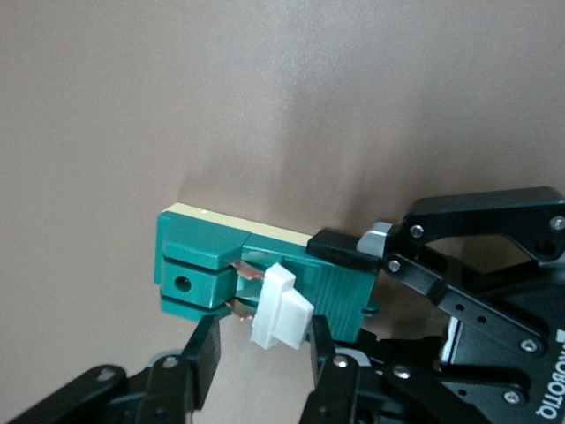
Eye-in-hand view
the point at <56, 56> depth (meters):
0.196
camera depth of the point at <214, 251> (meters):
0.159
the point at <501, 146> depth estimate (meters):
0.163
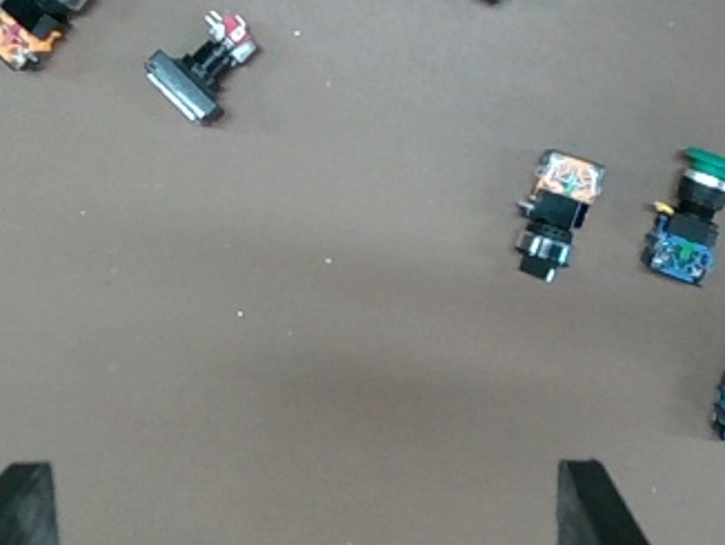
the point at <201, 10> depth (meters):
0.530
camera depth of the point at <505, 92> (meters):
0.528
the point at <121, 43> depth estimate (meters):
0.537
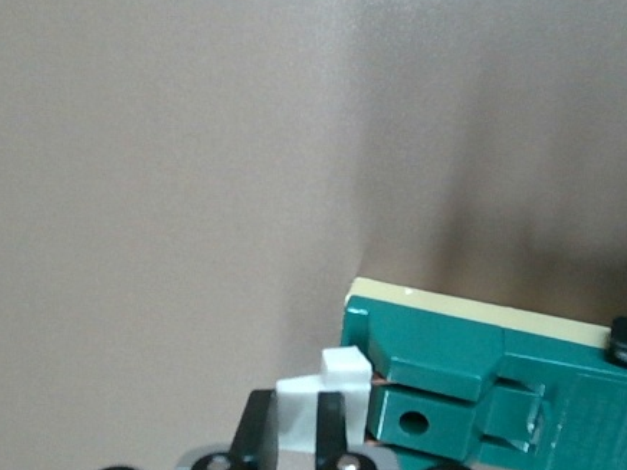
the point at <180, 78> depth (meters):
0.201
camera depth of the point at <363, 325> (meters):
0.179
the point at <262, 135> depth estimate (meters):
0.199
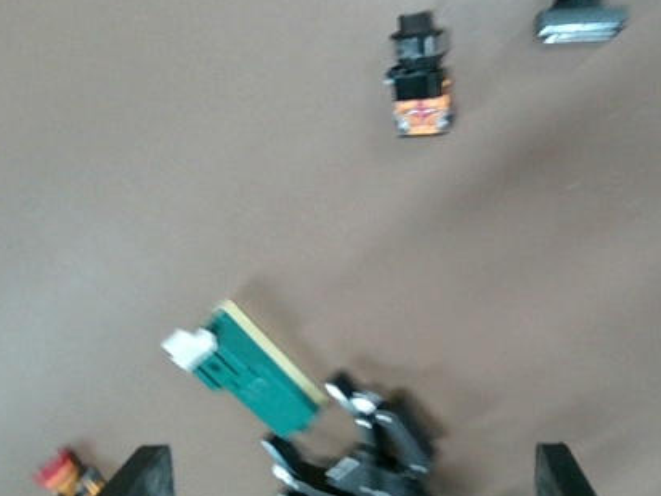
the point at <340, 299> depth (meters):
0.501
camera depth of the point at <251, 264> (meters):
0.510
the point at <166, 312> depth estimate (meters):
0.550
